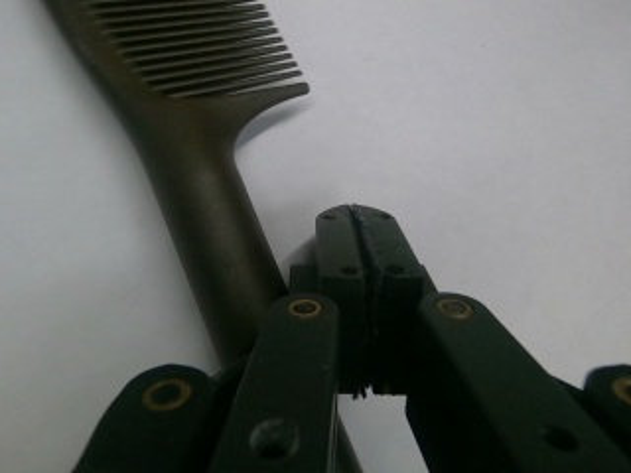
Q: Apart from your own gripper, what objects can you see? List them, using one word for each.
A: Comb
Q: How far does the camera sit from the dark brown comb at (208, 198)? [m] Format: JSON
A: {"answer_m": 0.084}
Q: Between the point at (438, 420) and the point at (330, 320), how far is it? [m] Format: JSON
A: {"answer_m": 0.023}
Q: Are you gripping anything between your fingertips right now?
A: No, the fingertips are closed on nothing
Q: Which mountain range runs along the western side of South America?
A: The Andes
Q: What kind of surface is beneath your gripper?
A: A plain white surface
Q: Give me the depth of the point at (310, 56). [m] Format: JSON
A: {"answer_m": 0.122}
